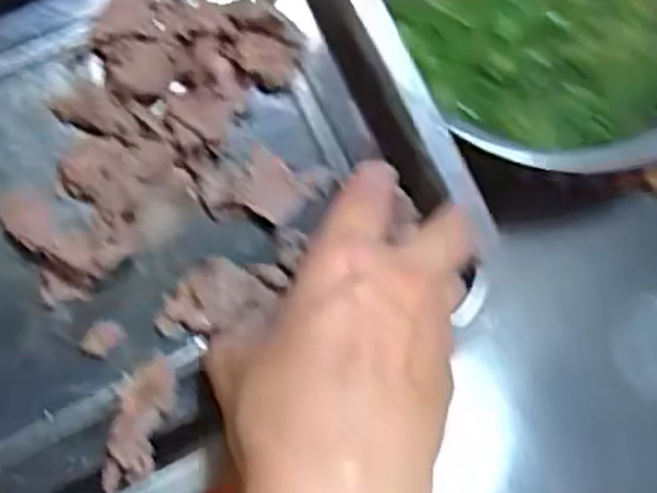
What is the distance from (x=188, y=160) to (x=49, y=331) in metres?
0.092

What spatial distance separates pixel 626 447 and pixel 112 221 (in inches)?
15.98

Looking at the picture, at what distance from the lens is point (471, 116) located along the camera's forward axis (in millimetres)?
537

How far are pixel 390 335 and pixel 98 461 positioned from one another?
0.145 m

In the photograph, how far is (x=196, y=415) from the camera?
0.367 metres

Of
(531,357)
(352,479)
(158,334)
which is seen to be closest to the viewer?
(352,479)

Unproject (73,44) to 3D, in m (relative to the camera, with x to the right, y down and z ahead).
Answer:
(-0.114, -0.090, 0.370)

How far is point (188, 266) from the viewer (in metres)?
0.376

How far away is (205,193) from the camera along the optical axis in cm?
37.6

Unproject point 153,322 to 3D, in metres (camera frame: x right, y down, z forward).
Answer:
(-0.075, 0.032, 0.370)

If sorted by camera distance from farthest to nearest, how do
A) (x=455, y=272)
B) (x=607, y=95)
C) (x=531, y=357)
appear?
(x=531, y=357) → (x=607, y=95) → (x=455, y=272)

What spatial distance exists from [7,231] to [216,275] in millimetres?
90

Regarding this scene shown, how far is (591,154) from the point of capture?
0.510m

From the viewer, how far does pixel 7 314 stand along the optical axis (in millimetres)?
354

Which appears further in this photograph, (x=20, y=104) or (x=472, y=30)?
(x=472, y=30)

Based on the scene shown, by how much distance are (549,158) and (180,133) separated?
0.233 m

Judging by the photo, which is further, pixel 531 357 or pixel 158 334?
pixel 531 357

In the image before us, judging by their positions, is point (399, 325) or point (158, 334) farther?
point (158, 334)

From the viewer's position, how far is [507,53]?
22.05 inches

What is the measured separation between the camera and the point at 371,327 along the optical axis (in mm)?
284

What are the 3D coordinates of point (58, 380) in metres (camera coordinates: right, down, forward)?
(-0.113, 0.055, 0.359)

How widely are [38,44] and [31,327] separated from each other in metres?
0.124

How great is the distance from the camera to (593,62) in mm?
566
